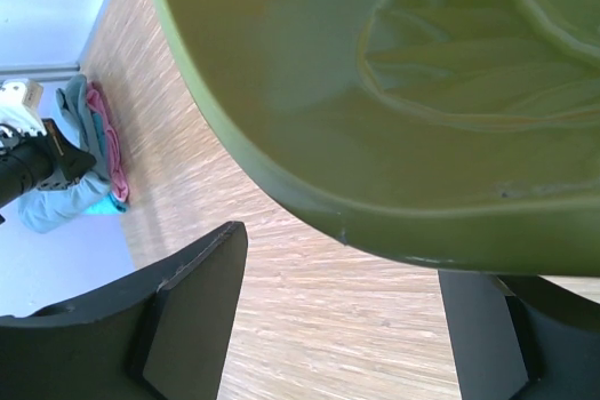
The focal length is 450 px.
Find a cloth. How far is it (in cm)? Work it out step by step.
Position in the image: (120, 188)
Opposite edges: (91, 82), (125, 200)
Apparent size = sqrt((125 - 91)^2 + (200 - 82)^2) = 123 px
True size ≈ 22.2 cm
Distance = focal length * true size / apparent size = 450 * 22.2 / 123 = 81.2 cm
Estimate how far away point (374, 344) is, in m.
0.352
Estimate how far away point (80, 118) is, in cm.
72.6
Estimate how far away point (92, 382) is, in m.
0.062
